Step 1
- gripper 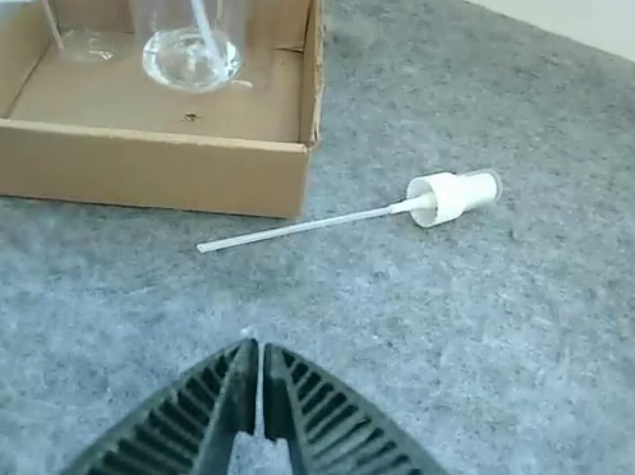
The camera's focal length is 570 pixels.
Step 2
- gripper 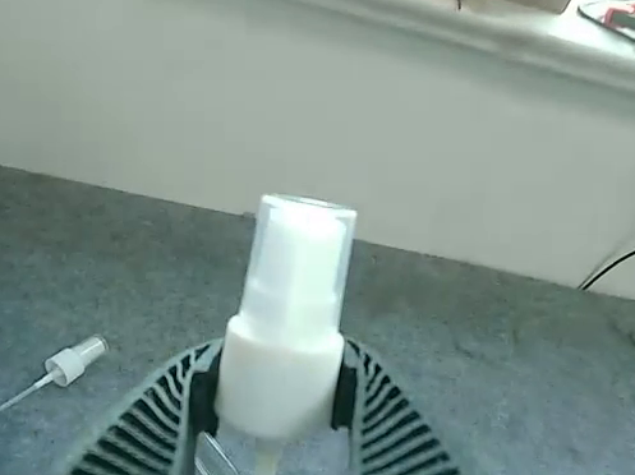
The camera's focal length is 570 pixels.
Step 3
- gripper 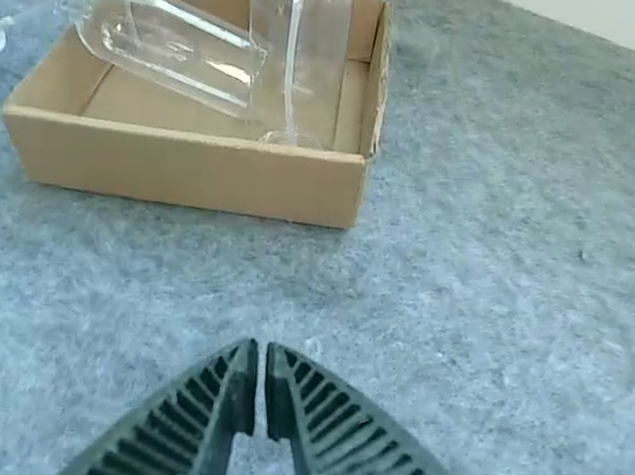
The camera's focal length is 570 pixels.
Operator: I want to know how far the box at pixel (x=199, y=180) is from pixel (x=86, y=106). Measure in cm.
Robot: 10.3 centimetres.
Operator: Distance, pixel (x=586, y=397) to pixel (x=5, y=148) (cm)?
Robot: 27.7 centimetres.
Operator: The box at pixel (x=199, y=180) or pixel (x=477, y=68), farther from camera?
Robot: Pixel (x=477, y=68).
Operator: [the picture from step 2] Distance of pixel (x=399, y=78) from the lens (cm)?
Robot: 50.4 centimetres.
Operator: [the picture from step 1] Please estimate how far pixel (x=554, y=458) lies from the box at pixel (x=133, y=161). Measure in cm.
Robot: 19.0 centimetres.
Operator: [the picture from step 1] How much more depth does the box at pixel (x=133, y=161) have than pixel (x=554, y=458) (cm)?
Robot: 3.1 centimetres.
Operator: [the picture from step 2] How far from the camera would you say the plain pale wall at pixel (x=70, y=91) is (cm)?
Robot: 51.4 centimetres.
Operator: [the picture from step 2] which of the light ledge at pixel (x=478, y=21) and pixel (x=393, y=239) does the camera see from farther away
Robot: Pixel (x=393, y=239).
